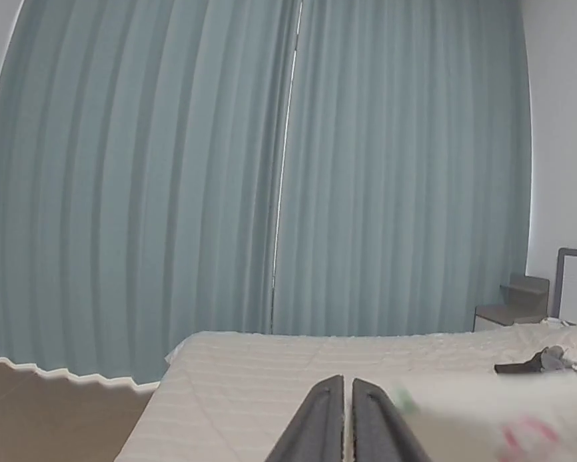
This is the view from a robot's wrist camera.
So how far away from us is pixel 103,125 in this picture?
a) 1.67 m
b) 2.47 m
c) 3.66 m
a
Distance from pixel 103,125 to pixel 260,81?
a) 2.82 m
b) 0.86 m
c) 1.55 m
b
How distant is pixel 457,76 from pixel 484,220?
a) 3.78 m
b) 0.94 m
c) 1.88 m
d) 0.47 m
b
